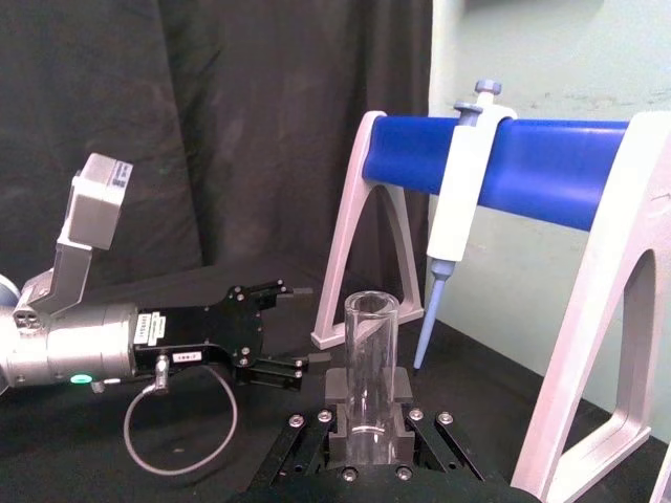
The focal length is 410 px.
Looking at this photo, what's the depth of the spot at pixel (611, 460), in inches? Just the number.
13.3
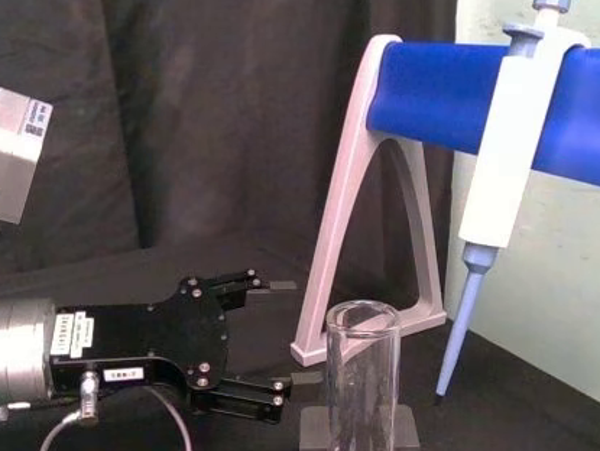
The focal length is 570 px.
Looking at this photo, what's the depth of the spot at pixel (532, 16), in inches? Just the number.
30.0
